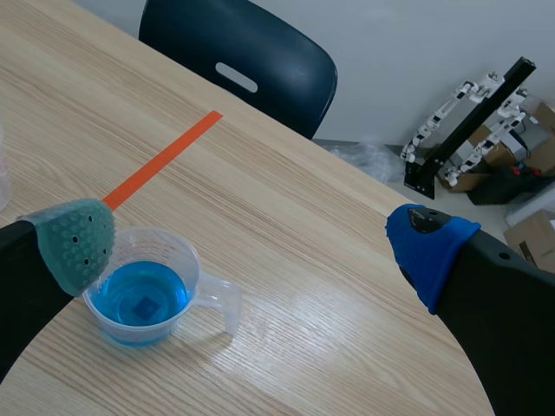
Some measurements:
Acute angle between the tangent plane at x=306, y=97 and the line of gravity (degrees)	24 deg
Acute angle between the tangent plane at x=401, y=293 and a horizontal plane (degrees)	0 deg
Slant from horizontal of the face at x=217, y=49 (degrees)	78 deg
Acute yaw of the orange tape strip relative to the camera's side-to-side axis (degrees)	64 deg
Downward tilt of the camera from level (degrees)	48 deg
